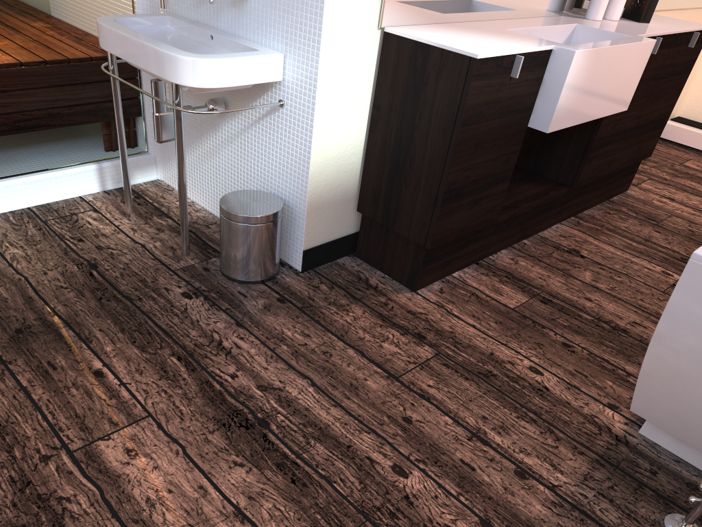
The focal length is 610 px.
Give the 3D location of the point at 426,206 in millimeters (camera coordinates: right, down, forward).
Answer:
(254, -271, 2036)

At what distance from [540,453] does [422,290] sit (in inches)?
31.1

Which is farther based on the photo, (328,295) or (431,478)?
(328,295)

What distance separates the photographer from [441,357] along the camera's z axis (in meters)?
1.94

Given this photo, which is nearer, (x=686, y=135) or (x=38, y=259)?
(x=38, y=259)

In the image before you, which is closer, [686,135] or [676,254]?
[676,254]

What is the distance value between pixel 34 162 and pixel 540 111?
1.94 m

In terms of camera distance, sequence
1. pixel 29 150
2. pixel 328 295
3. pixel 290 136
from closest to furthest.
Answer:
1. pixel 290 136
2. pixel 328 295
3. pixel 29 150

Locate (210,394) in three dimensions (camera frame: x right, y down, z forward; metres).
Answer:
(-0.39, 0.30, 1.70)

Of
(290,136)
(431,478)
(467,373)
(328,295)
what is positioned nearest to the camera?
(431,478)

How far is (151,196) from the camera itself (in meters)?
2.67

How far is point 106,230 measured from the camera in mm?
2381

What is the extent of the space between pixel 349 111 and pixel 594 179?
141 cm

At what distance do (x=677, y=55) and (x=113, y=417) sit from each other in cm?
277

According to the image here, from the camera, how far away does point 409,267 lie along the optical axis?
2.22 m

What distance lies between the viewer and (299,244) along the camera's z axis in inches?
87.5

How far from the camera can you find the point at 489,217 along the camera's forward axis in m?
2.29

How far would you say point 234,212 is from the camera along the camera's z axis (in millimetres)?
2010

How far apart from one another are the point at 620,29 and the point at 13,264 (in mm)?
2464

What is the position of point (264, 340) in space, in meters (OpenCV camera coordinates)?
(-0.27, 0.16, 1.92)

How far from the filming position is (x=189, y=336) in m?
1.90

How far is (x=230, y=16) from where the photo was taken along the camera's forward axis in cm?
205

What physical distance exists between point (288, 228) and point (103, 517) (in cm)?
118
